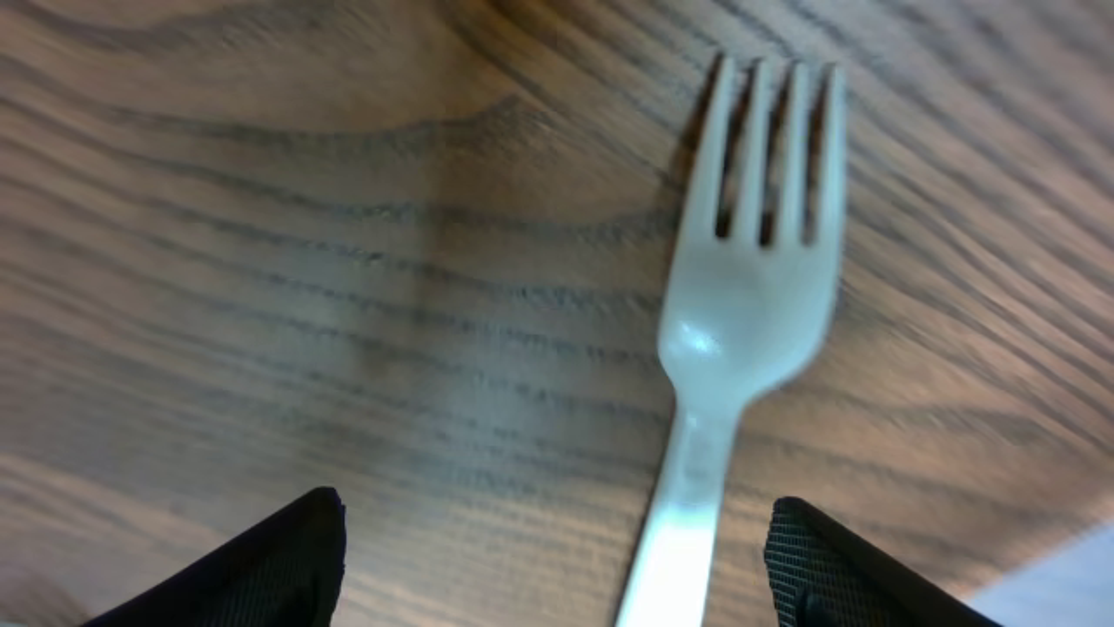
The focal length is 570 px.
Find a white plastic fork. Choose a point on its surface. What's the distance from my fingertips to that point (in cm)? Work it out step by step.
Where the fingertips would meet: at (553, 515), depth ≈ 9.5 cm
White plastic fork: at (752, 289), depth ≈ 8.4 cm
Forward = object depth − fingertip depth = 8.4 − 9.5 = -1.1 cm
Right of the fingertips ≈ 3.0 cm
Down from the fingertips ≈ -3.7 cm
Total distance = √(forward² + right² + down²) = √((-1.1)² + 3.0² + (-3.7)²) = 4.9 cm
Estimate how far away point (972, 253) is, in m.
0.091
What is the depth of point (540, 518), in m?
0.127
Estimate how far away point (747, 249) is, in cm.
8.2
